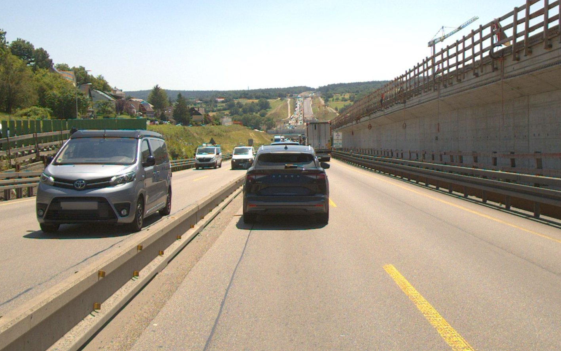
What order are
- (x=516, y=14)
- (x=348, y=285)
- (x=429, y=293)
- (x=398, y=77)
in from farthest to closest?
(x=398, y=77)
(x=516, y=14)
(x=348, y=285)
(x=429, y=293)

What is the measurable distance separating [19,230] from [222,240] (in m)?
4.47

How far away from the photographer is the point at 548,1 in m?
19.3

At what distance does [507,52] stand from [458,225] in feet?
40.8

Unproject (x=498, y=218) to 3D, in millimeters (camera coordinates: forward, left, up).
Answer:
(14232, -4907, -915)

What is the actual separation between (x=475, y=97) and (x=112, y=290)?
25703 mm

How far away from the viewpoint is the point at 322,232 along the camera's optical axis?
12.0 meters

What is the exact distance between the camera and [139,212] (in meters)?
13.0

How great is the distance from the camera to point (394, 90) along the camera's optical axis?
46.7m

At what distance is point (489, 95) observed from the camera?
27.2m

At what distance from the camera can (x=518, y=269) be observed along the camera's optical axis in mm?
8164

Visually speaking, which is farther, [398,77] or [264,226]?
[398,77]

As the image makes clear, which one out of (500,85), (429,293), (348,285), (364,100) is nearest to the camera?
(429,293)

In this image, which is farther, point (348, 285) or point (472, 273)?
point (472, 273)

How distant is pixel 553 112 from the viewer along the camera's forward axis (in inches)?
856

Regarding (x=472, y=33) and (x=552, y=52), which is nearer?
(x=552, y=52)

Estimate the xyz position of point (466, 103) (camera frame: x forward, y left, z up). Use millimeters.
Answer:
(31260, -9238, 3421)

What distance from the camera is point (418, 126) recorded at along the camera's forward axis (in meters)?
44.2

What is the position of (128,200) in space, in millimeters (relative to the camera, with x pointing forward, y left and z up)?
(12900, 3030, -474)

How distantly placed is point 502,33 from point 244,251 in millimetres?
18128

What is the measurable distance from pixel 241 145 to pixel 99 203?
43708 millimetres

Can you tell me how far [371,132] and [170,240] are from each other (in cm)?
6296

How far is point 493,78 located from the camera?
24761 mm
